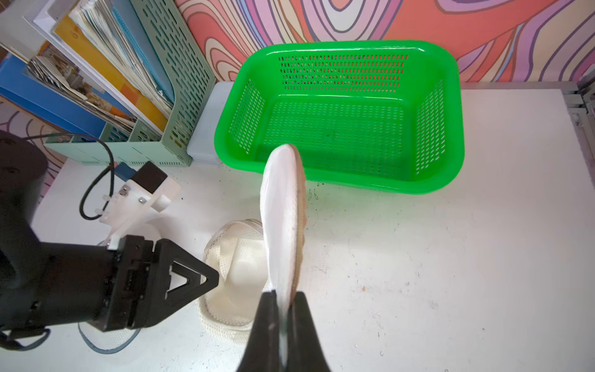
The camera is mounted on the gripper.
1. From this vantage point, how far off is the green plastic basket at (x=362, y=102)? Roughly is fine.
0.45 m
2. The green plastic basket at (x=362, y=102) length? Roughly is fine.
0.39 m
